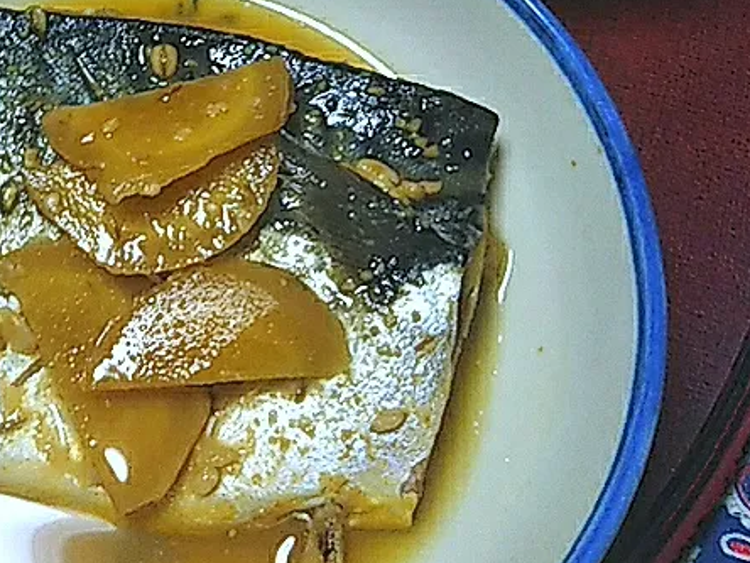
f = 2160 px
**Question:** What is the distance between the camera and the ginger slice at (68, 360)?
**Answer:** I'd say 0.387m.

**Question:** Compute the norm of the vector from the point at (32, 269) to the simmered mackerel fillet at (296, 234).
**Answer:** approx 0.049m

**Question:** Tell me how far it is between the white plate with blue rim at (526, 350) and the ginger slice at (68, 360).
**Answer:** It's about 0.085m.

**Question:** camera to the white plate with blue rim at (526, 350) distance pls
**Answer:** I'd estimate 0.399m.

